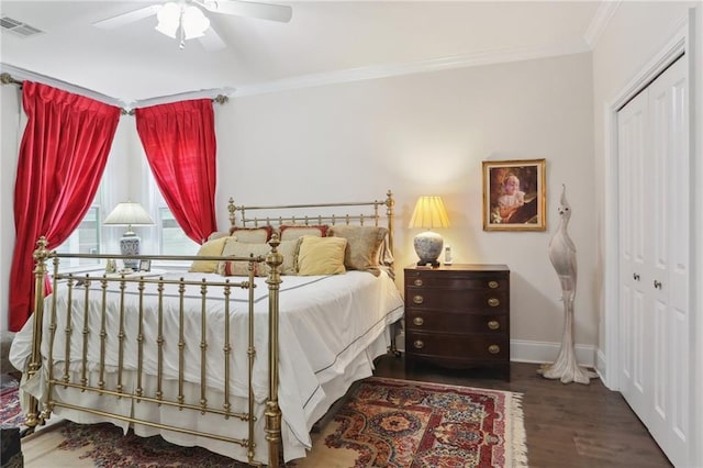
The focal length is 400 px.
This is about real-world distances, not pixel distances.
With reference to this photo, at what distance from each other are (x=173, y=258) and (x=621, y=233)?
298 centimetres

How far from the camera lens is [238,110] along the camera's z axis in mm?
4605

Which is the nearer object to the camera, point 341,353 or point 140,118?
point 341,353

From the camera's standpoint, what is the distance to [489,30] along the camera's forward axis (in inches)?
127

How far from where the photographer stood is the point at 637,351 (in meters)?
2.51

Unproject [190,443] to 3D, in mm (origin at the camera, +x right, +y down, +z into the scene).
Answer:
(-815, 1060, 2010)

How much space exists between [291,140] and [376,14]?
174cm

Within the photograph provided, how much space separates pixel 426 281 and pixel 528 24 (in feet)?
7.27

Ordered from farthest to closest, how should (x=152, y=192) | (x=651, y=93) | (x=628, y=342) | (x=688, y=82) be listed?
(x=152, y=192) > (x=628, y=342) > (x=651, y=93) > (x=688, y=82)

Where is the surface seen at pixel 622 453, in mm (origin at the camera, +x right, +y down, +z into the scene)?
(1436, 1162, 2104)

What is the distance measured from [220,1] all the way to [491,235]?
113 inches

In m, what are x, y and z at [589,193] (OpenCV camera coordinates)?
(2.06, -0.35, 3.44)

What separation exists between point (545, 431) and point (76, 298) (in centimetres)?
294

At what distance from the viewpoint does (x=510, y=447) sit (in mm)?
2174

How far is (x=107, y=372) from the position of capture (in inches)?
90.4

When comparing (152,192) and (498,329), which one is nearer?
(498,329)

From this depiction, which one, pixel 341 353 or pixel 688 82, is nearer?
pixel 688 82

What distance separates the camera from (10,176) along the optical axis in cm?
383

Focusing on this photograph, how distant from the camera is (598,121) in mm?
3307

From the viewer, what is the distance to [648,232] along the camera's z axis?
234 centimetres

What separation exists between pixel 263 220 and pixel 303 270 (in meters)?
1.37

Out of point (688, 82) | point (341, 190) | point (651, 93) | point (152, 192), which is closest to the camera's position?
point (688, 82)

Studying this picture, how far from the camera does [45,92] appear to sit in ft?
13.3
